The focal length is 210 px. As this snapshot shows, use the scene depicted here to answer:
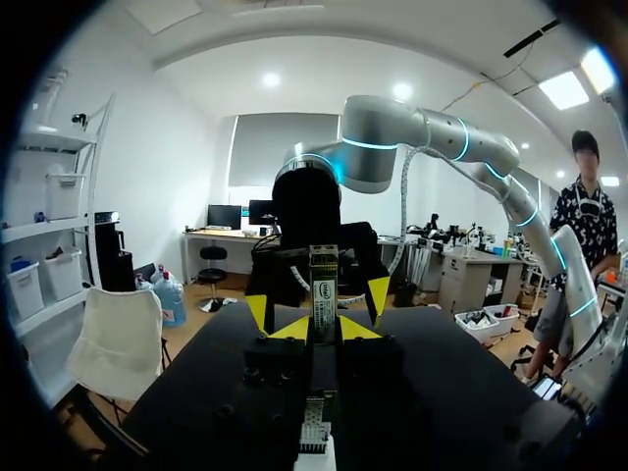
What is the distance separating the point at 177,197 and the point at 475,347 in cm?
293.7

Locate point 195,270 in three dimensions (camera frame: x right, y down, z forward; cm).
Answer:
(-186.6, 44.4, 258.2)

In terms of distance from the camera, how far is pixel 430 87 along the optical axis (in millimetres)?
1534

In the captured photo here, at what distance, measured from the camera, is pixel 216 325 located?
0.432m

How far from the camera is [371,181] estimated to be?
13.02 inches

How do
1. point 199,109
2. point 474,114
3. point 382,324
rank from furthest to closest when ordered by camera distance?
point 199,109
point 474,114
point 382,324

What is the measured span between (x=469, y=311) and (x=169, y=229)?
135.22 inches

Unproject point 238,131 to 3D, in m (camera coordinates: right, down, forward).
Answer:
(-1.360, -1.737, 2.797)

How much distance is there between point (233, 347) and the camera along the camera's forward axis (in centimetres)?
36.0

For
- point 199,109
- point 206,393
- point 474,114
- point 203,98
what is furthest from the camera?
point 199,109

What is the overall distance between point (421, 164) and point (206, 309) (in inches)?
134.65

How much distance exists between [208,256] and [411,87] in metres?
2.876

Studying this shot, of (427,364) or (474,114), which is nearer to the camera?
(427,364)

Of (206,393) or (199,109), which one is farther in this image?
(199,109)

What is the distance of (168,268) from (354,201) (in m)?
2.662

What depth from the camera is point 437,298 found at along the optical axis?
1920 mm

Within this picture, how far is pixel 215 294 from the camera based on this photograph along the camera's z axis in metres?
1.996

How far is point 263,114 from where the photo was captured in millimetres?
2751

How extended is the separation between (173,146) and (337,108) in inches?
88.48

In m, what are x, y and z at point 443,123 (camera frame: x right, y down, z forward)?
(0.217, -0.212, 0.285)

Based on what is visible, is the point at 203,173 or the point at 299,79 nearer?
the point at 299,79

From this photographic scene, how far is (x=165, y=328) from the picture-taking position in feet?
4.355

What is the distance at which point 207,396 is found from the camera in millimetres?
213
